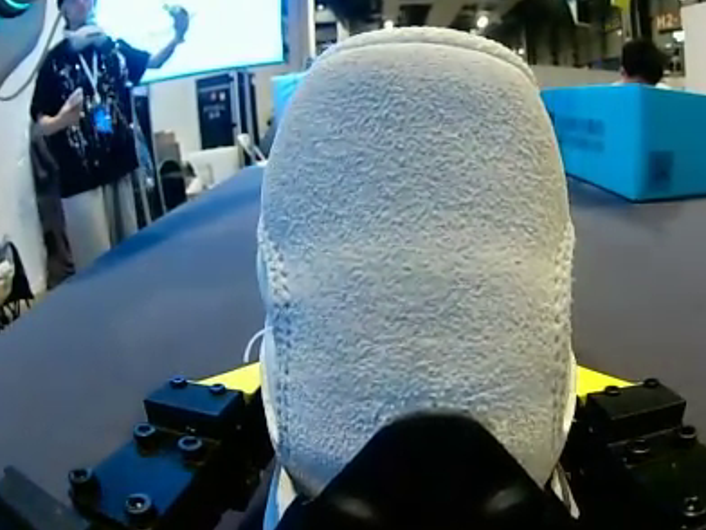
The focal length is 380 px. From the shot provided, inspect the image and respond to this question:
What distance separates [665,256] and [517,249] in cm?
25.6

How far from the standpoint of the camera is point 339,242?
0.250 ft

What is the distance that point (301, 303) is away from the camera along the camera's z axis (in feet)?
0.257

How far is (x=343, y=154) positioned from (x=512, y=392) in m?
0.059

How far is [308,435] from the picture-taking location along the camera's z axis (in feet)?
0.248

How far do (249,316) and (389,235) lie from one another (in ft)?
0.597

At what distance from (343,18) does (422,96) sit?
6.686 m

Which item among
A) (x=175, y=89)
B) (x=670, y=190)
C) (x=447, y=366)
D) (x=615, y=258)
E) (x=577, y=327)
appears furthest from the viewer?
(x=175, y=89)

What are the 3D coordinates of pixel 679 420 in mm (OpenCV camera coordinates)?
(74, 41, 59)

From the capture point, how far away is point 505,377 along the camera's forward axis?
6.8 cm

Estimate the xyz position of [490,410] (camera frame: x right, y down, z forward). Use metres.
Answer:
(0.026, 0.029, 0.067)

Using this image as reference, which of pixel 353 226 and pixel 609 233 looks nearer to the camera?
pixel 353 226

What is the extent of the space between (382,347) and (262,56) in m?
1.941

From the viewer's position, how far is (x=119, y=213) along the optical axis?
142.3 cm

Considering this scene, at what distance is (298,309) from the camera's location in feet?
0.258

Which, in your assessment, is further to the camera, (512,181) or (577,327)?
(577,327)

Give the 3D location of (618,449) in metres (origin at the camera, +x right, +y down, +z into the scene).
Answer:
(0.053, 0.041, 0.058)

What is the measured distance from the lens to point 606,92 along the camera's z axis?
36.3cm

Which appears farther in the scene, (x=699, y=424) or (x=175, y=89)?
(x=175, y=89)

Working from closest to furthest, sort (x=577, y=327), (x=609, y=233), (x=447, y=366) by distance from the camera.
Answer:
(x=447, y=366) → (x=577, y=327) → (x=609, y=233)

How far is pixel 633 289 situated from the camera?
19.4 centimetres

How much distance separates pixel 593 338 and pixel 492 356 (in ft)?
0.445

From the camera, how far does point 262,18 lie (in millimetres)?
1577
